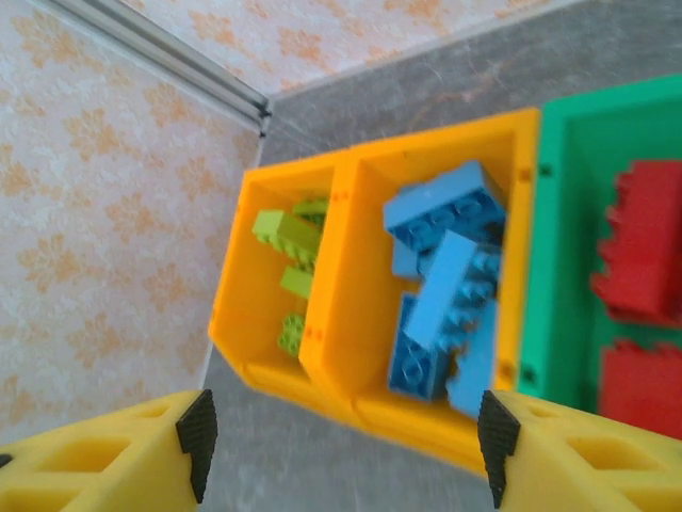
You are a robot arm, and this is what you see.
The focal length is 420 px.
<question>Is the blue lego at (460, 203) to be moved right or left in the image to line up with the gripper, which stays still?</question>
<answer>left</answer>
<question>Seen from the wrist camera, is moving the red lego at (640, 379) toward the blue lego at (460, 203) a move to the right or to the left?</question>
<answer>left</answer>
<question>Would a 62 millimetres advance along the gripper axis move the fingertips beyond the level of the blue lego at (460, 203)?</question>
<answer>no</answer>
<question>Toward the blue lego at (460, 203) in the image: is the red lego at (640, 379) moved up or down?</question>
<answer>up</answer>
